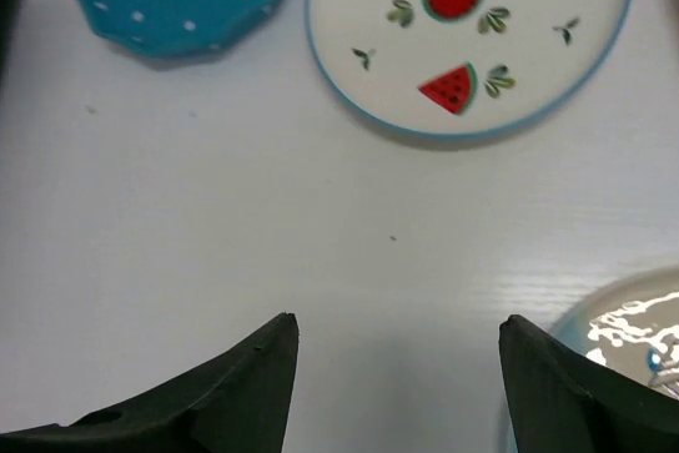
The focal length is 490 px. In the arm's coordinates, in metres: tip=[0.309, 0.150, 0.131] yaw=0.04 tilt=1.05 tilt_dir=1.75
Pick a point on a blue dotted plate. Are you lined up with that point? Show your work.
Blue dotted plate: at (161, 1)
Spot straight below the gripper: (459, 333)
Offset right in the image ≈ -0.217 m
Offset up in the image ≈ 0.248 m
Image right, in the arm's axes = (cos(yaw), sin(yaw)) = (cos(0.04), sin(0.04)) = (0.999, 0.040)
Image up, in the arm's axes = (-sin(yaw), cos(yaw)) = (-0.040, 0.999)
Move = offset right × image right + offset up × image up = -0.217 × (0.999, 0.040) + 0.248 × (-0.040, 0.999) = (-0.227, 0.239) m
Goal = tip + move = (0.309, 0.150) + (-0.227, 0.239) = (0.082, 0.389) m
Length of the move = √((-0.227)² + 0.239²) = 0.330 m
Lined up (within 0.02 m)? 0.330 ≥ 0.02, so no
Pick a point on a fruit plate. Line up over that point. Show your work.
Fruit plate: at (454, 43)
Spot straight below the gripper: (459, 333)
Offset right in the image ≈ 0.002 m
Offset up in the image ≈ 0.185 m
Image right, in the arm's axes = (cos(yaw), sin(yaw)) = (cos(0.04), sin(0.04)) = (0.999, 0.040)
Image up, in the arm's axes = (-sin(yaw), cos(yaw)) = (-0.040, 0.999)
Move = offset right × image right + offset up × image up = 0.002 × (0.999, 0.040) + 0.185 × (-0.040, 0.999) = (-0.005, 0.185) m
Goal = tip + move = (0.309, 0.150) + (-0.005, 0.185) = (0.304, 0.335) m
Length of the move = √((-0.005)² + 0.185²) = 0.185 m
Lined up already (within 0.02 m)? 0.185 ≥ 0.02, so no
